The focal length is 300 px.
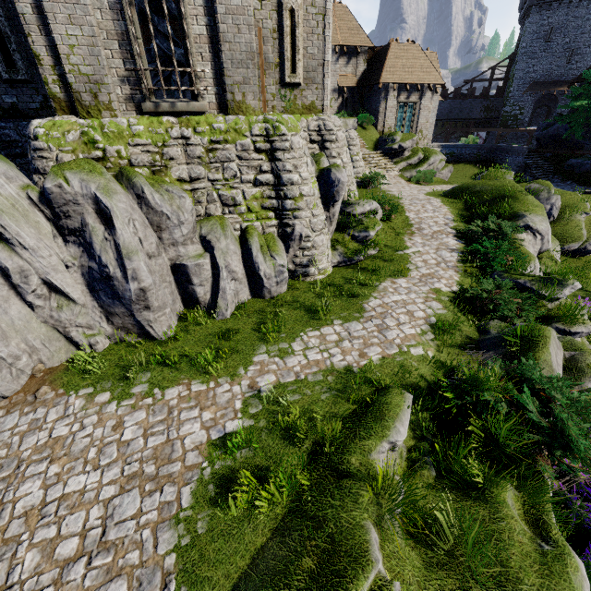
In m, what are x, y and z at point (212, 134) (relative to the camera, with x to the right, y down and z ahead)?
(-2.41, -4.70, 8.62)

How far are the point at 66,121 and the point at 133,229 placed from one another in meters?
3.36

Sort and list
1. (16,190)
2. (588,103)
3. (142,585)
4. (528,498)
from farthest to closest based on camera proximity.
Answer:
(588,103) → (16,190) → (528,498) → (142,585)

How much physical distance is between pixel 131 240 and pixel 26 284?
2.66 metres

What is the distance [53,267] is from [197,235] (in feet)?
11.7

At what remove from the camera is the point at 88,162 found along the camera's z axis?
7.43 metres

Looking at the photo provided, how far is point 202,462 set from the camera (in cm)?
517

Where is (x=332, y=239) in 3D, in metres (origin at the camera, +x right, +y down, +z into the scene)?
(1.50, -2.23, 11.82)

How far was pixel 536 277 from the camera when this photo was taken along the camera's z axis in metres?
9.65

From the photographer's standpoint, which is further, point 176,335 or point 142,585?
point 176,335

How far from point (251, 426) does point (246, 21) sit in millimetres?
10065

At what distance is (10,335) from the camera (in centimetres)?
695

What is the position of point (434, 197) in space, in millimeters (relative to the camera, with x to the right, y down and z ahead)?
(8532, -6037, 18141)

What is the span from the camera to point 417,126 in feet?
96.9

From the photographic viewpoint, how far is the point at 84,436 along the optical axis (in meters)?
5.86

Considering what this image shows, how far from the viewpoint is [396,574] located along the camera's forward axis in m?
3.64

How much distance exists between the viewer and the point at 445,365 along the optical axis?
24.3ft

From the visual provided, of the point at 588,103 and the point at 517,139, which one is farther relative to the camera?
the point at 517,139

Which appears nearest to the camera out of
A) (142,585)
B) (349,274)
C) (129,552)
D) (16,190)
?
(142,585)

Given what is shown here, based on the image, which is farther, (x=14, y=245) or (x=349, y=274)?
(x=349, y=274)

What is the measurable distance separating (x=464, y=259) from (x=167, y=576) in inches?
483

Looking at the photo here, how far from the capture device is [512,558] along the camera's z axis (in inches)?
147

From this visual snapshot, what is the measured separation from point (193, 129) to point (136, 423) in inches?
307
